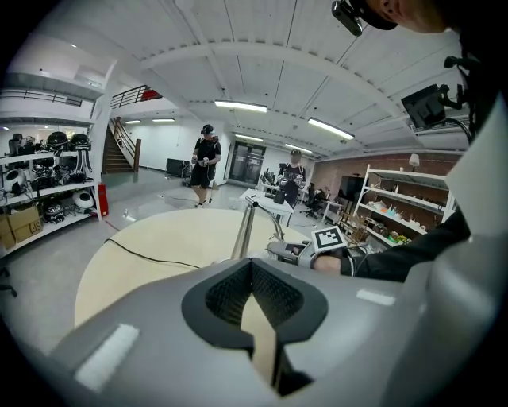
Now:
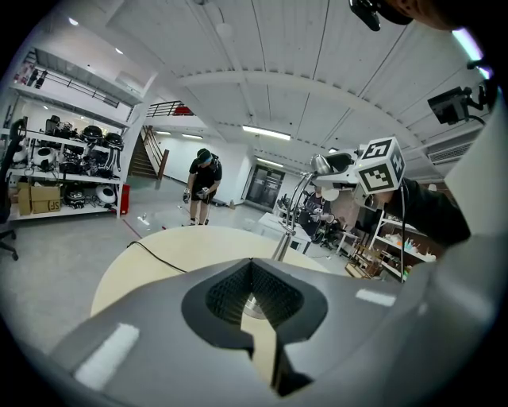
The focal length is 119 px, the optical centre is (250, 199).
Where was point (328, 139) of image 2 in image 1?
[306, 109]
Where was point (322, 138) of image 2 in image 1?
[301, 108]
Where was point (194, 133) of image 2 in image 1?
[165, 116]
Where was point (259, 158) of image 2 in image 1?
[237, 134]
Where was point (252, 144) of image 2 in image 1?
[228, 120]
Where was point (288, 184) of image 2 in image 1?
[270, 159]
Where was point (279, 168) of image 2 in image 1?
[259, 143]
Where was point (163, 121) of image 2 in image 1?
[131, 109]
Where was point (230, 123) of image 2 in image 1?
[202, 100]
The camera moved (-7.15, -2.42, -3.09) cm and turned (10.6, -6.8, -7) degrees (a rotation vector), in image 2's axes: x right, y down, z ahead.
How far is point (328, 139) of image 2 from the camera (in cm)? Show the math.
In image 1: (306, 109)
Lens distortion: too large to triangulate
Estimated depth ≈ 263.3 cm
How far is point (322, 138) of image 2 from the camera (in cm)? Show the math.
In image 1: (301, 108)
Lens distortion: too large to triangulate
Estimated depth ≈ 273.0 cm
